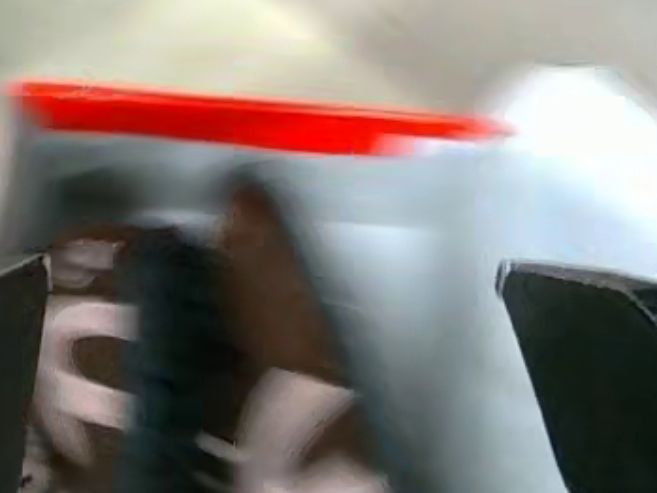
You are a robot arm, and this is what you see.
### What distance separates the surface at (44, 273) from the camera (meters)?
0.096 m.

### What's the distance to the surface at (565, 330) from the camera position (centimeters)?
9.2 cm.

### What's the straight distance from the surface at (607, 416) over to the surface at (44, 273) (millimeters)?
70 mm.

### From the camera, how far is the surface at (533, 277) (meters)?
0.099 m.

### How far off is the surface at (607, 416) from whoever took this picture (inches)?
3.3 in.

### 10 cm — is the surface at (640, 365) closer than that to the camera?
Yes.

